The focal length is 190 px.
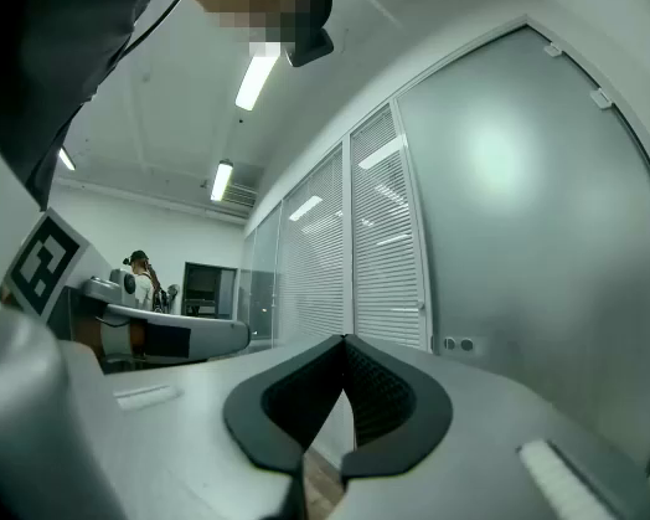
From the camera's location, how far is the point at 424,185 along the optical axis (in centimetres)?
67.7

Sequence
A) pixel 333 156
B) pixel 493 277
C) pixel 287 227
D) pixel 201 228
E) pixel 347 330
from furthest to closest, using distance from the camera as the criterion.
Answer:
pixel 201 228 > pixel 287 227 > pixel 333 156 > pixel 347 330 > pixel 493 277

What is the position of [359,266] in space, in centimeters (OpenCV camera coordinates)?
(17.4, 3.3, 94.9)

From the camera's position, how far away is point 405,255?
2.389 feet

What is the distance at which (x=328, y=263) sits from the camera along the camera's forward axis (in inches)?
46.62

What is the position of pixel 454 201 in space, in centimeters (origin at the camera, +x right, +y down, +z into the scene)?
(46.9, -21.1, 56.6)

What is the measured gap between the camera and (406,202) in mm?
748

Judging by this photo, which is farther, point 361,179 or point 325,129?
point 325,129

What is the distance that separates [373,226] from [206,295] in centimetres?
387.8

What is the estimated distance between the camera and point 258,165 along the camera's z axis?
133.81 inches

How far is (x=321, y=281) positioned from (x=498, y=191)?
1.033 meters

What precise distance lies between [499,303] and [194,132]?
4015 mm

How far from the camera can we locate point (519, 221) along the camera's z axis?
1.248 ft

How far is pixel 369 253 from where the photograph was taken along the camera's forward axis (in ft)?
2.954

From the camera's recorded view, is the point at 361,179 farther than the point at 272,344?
No

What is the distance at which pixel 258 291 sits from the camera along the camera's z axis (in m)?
2.373

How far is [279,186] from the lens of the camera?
233.6 cm

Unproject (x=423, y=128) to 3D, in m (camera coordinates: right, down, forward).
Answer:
(0.453, -0.623, 0.690)

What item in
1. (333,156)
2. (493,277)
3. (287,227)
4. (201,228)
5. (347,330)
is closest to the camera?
(493,277)

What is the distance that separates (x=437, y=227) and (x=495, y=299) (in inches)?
12.90

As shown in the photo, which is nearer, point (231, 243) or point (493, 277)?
point (493, 277)

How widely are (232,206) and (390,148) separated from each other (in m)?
3.720

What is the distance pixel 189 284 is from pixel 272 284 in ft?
8.508
